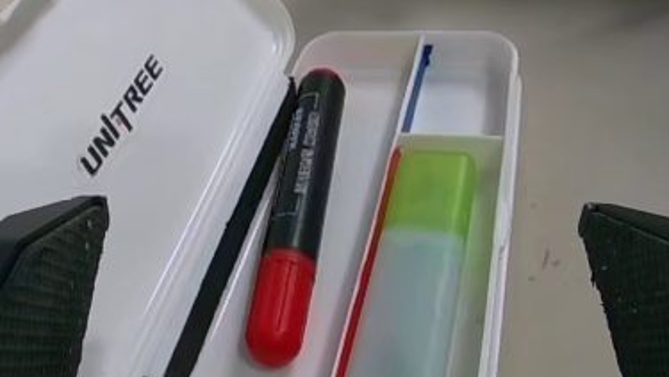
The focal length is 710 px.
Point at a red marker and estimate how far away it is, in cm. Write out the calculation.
Position in the image: (286, 279)
Edges: (272, 213), (321, 223)
Size in the image = √((321 - 272)² + (223 - 213)²) = 50 px
Real size ≈ 1.5 cm
Distance from the camera = focal length × real size / size in the image = 710 × 1.5 / 50 = 21.3 cm
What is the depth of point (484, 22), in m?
0.291
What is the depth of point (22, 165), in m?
0.183
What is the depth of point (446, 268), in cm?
20.3
